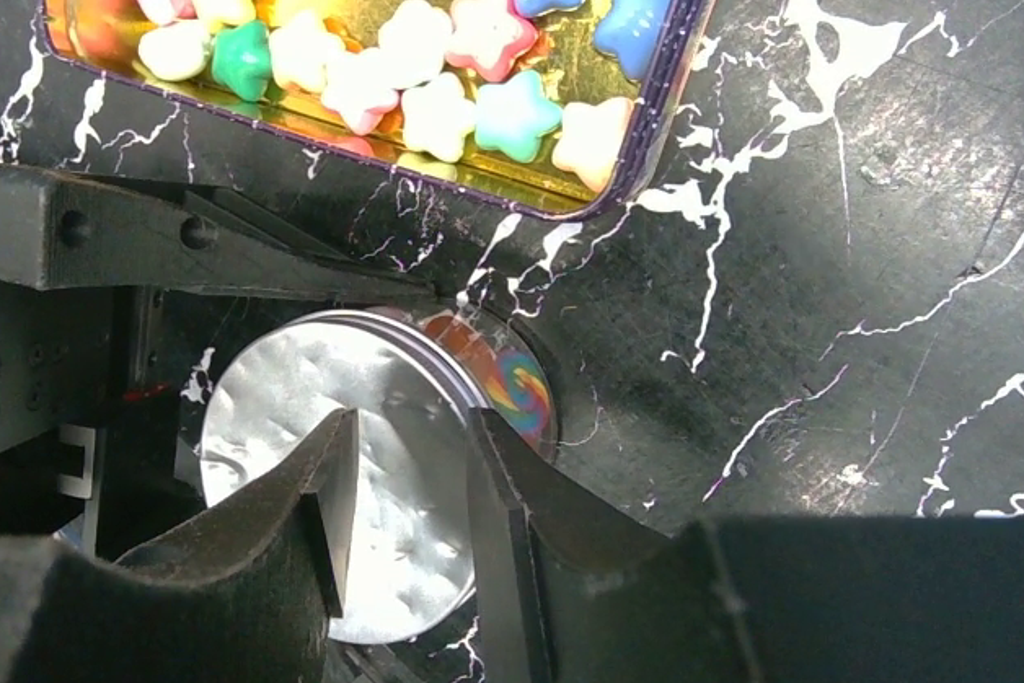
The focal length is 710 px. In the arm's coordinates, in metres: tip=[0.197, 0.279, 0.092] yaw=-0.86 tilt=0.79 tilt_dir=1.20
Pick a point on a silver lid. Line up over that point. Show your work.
Silver lid: at (344, 359)
Going straight down, the gripper lands at: (482, 372)
Gap right in the image ~ -0.023 m
Gap up in the image ~ 0.008 m
Image right, in the arm's axes = (cos(yaw), sin(yaw)) = (cos(-0.86), sin(-0.86)) = (0.652, -0.758)
Image up, in the arm's axes = (-sin(yaw), cos(yaw)) = (0.758, 0.652)
Move = gap right * image right + gap up * image up = -0.023 * (0.652, -0.758) + 0.008 * (0.758, 0.652) = (-0.009, 0.023) m
Goal = tip + move = (0.197, 0.279) + (-0.009, 0.023) = (0.188, 0.302) m
Distance to move = sqrt((-0.009)**2 + 0.023**2) = 0.025 m
Lined up to begin with (within 0.02 m)? 0.025 >= 0.02, so no
